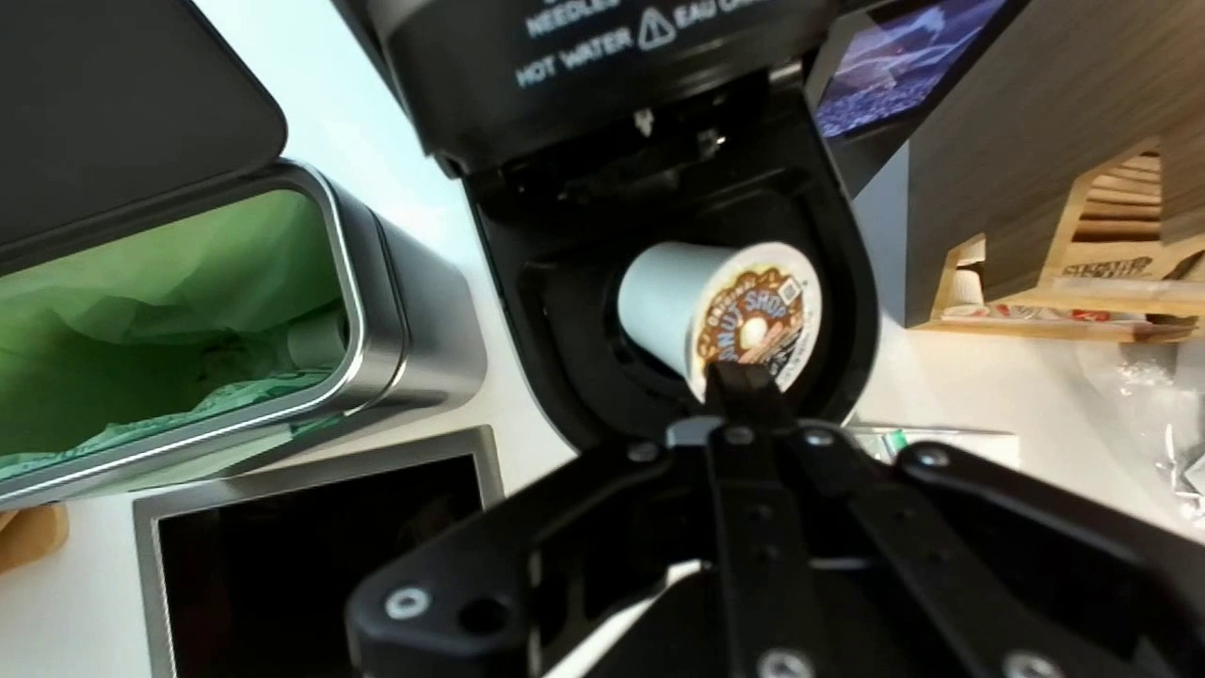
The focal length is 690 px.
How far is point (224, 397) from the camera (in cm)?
35.1
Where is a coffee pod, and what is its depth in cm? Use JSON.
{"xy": [717, 302], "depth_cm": 18.2}
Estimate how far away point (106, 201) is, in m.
0.311
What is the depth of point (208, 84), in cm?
26.9
